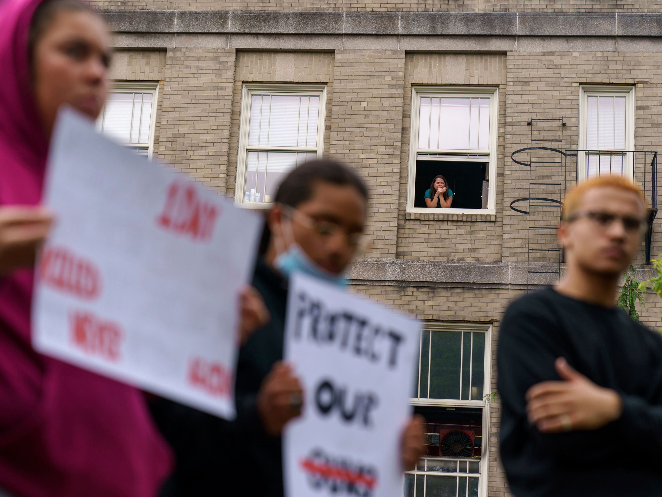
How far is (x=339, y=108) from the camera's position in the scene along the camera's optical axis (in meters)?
13.0

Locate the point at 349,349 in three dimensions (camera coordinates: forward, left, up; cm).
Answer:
(249, -5, -29)

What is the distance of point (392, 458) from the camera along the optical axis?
2.56 metres

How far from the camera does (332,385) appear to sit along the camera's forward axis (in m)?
2.41

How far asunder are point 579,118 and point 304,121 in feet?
13.3

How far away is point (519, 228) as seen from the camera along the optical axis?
40.8 ft

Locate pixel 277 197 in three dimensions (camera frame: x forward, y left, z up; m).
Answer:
(2.76, 0.17, 0.16)

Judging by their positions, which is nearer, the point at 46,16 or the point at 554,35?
the point at 46,16

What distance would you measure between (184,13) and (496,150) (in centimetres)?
525

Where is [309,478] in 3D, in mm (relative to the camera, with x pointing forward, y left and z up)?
(2306, 57, -604)

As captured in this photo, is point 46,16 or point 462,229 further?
point 462,229

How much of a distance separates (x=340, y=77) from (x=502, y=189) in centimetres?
293

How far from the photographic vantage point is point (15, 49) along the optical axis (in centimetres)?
201

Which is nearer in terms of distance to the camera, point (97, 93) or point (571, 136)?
point (97, 93)

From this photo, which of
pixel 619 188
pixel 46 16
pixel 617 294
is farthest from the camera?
pixel 617 294

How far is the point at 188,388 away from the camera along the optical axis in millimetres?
1999

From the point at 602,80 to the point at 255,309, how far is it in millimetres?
11716

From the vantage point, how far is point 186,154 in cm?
1314

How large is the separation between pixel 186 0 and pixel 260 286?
1197cm

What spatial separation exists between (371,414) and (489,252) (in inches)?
400

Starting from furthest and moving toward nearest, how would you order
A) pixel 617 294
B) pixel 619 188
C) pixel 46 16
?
pixel 617 294
pixel 619 188
pixel 46 16

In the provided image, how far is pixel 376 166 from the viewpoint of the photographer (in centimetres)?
1276

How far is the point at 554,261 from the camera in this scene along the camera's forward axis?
40.3ft
